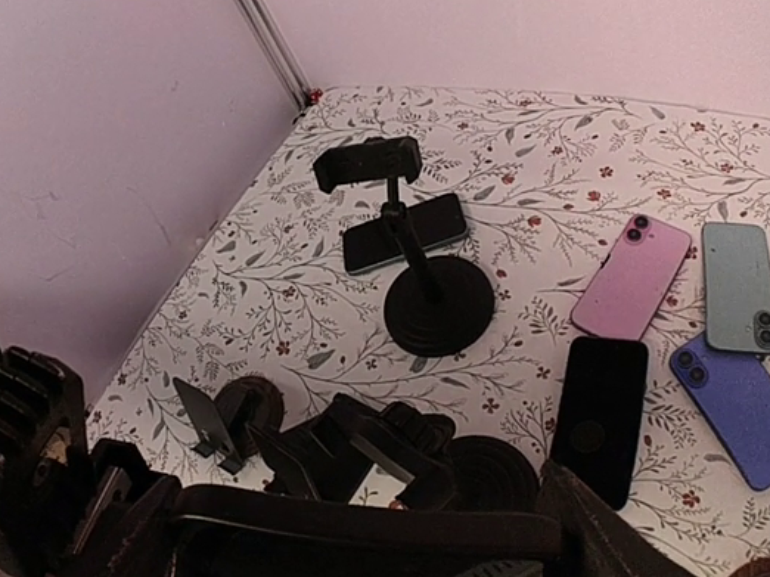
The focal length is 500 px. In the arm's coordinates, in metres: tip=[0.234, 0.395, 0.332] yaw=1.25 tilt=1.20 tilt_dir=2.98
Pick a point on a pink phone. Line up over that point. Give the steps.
Pink phone: at (618, 304)
Spot straight below the gripper: (528, 573)
Offset right in the image ≈ 0.122 m
Offset up in the image ≈ 0.212 m
Image right, in the arm's axes = (cos(yaw), sin(yaw)) = (cos(1.25), sin(1.25)) = (0.315, 0.949)
Image up, in the arm's axes = (-sin(yaw), cos(yaw)) = (-0.949, 0.315)
Move = offset right × image right + offset up × image up = 0.122 × (0.315, 0.949) + 0.212 × (-0.949, 0.315) = (-0.163, 0.183) m
Target = tip + move = (0.234, 0.395) + (-0.163, 0.183) = (0.071, 0.578) m
Length of the move = √((-0.163)² + 0.183²) = 0.245 m
Lined up before moving (within 0.02 m)? 0.245 ≥ 0.02, so no
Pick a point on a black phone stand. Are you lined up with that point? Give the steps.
Black phone stand: at (441, 300)
Spot straight below the gripper: (528, 573)
Offset right in the image ≈ -0.040 m
Offset up in the image ≈ 0.260 m
Image right, in the arm's axes = (cos(yaw), sin(yaw)) = (cos(1.25), sin(1.25)) = (0.315, 0.949)
Image up, in the arm's axes = (-sin(yaw), cos(yaw)) = (-0.949, 0.315)
Move = offset right × image right + offset up × image up = -0.040 × (0.315, 0.949) + 0.260 × (-0.949, 0.315) = (-0.259, 0.044) m
Target = tip + move = (0.234, 0.395) + (-0.259, 0.044) = (-0.025, 0.439) m
Length of the move = √((-0.259)² + 0.044²) = 0.263 m
Lined up (within 0.02 m)? 0.263 ≥ 0.02, so no
